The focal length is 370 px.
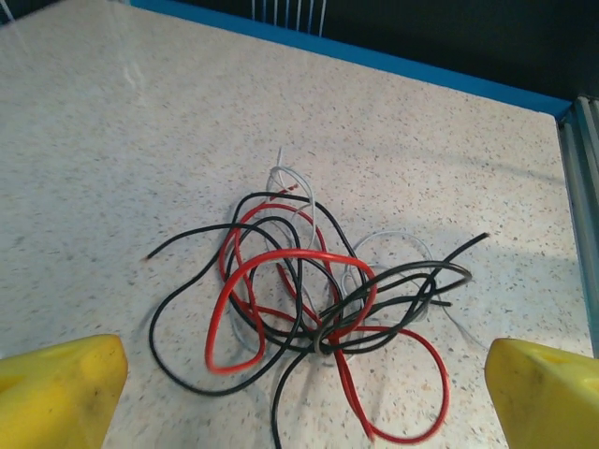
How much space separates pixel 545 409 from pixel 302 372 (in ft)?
0.57

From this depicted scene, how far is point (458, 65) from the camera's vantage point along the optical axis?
508mm

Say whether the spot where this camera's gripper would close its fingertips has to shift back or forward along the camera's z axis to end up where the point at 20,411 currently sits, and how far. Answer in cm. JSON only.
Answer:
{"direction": "back", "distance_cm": 3.1}

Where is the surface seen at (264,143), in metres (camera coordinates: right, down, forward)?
(-0.035, -0.081, 0.366)

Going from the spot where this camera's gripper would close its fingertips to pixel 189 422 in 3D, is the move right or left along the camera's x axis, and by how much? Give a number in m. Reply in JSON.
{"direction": "left", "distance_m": 0.064}

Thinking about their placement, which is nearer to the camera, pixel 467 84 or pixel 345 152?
pixel 345 152

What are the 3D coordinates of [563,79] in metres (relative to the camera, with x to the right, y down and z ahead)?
(0.349, -0.190, 0.475)

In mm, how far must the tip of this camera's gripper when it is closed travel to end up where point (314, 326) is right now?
159

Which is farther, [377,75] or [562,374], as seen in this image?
[377,75]

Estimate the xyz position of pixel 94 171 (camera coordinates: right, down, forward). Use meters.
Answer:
(-0.182, -0.047, 0.322)

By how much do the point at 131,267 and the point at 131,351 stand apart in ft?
0.21

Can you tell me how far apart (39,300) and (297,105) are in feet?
1.01

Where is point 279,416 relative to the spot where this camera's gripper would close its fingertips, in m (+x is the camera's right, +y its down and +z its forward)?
(-0.013, 0.078, 0.119)

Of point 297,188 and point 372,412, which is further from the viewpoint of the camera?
point 297,188

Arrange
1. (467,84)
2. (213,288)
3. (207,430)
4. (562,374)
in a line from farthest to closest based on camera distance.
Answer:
1. (467,84)
2. (213,288)
3. (207,430)
4. (562,374)

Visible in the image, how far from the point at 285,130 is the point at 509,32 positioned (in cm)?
32.7

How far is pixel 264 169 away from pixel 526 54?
392 millimetres

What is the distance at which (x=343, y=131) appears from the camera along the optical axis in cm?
39.0

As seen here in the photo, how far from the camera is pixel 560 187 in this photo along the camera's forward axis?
362 mm

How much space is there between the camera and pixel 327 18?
52.7 cm

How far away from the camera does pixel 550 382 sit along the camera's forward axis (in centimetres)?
7.1

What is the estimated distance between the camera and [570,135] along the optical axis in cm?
44.6

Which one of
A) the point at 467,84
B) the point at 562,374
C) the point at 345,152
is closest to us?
the point at 562,374

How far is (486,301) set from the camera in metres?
0.27

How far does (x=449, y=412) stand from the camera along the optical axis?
22.0 cm

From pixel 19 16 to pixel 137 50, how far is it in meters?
0.18

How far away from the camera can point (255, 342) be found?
0.24 m
